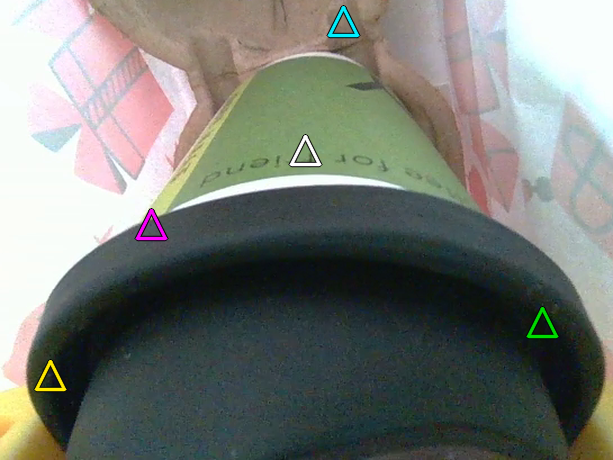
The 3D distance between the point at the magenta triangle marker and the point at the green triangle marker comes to 5.9 cm.
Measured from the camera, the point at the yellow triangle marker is 6.6 cm away.
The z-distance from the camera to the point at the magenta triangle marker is 6.4 cm.
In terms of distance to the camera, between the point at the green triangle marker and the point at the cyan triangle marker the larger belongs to the point at the cyan triangle marker.
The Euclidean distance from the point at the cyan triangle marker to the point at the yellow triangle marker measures 14.8 cm.
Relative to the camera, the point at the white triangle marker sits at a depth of 7.8 cm.
